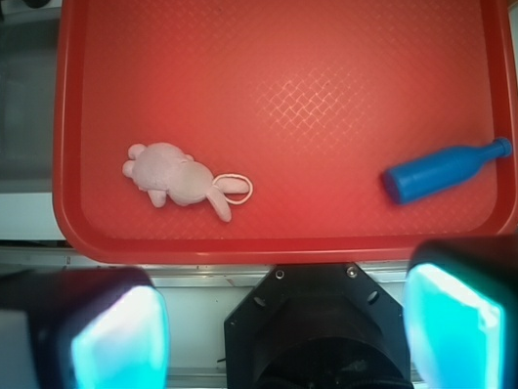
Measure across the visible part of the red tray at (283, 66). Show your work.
Physical span ~ 40.1 cm
Opposite edges: (56, 98), (516, 89)
Span in pixels = sqrt((516 - 56)**2 + (98 - 89)**2) = 460 px
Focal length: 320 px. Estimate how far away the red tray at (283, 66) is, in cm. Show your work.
Distance = focal length * physical span / span in pixels = 320 * 40.1 / 460 = 27.9 cm
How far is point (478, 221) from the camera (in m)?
0.276
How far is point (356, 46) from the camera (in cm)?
28.8
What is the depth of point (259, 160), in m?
0.278
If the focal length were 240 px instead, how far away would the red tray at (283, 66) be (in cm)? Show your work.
Distance = focal length * physical span / span in pixels = 240 * 40.1 / 460 = 20.9 cm
